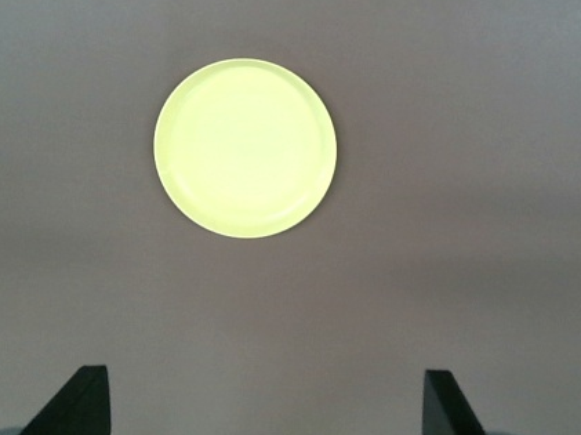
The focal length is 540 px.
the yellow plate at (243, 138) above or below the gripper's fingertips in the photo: above
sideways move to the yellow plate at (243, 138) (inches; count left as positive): 2
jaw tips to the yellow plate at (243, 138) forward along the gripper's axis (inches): 16
